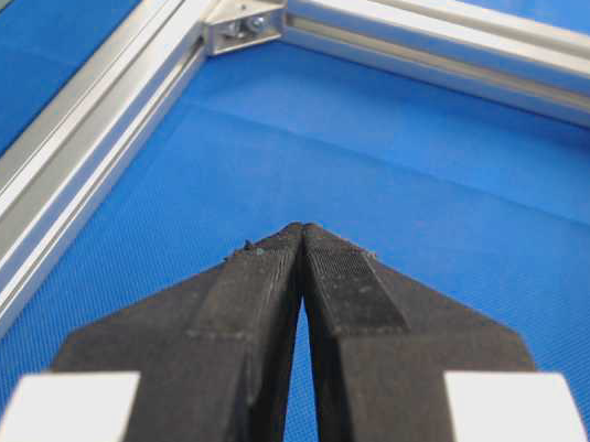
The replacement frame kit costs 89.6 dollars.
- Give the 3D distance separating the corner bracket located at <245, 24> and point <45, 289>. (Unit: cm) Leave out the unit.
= 16.0
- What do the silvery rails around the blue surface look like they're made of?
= Metal, probably aluminium
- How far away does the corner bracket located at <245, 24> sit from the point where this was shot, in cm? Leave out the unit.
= 33.8
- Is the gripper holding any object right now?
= No, it doesn't appear to be holding anything.
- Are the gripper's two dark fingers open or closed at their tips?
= Closed, tips together
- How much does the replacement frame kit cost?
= 89.6 dollars
